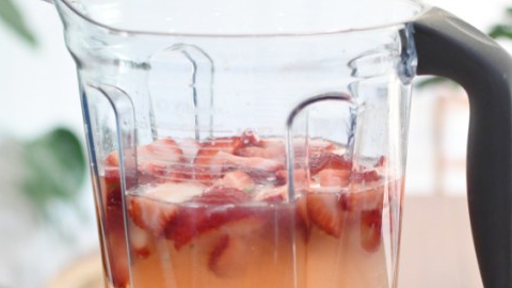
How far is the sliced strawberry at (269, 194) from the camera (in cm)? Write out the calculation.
Opposite edges: (255, 197), (289, 196)
Physical size ~ 1.9 cm
Size in the image = sqrt((289 - 255)**2 + (197 - 196)**2) = 34 px
Focal length ~ 1200 px
Depth = focal length * physical size / size in the image = 1200 * 1.9 / 34 = 67.1 cm
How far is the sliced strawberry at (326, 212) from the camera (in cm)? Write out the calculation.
Opposite edges: (326, 192), (326, 234)
Physical size ~ 2.4 cm
Size in the image = 234 - 192 = 42 px
Depth = focal length * physical size / size in the image = 1200 * 2.4 / 42 = 68.6 cm
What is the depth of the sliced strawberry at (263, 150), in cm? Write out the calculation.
Opposite edges: (235, 151), (285, 157)
Physical size ~ 2.9 cm
Size in the image = sqrt((285 - 235)**2 + (157 - 151)**2) = 50 px
Depth = focal length * physical size / size in the image = 1200 * 2.9 / 50 = 69.6 cm
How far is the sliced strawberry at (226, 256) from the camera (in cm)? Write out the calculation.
Opposite edges: (228, 234), (228, 278)
Physical size ~ 2.5 cm
Size in the image = 278 - 234 = 44 px
Depth = focal length * physical size / size in the image = 1200 * 2.5 / 44 = 68.2 cm
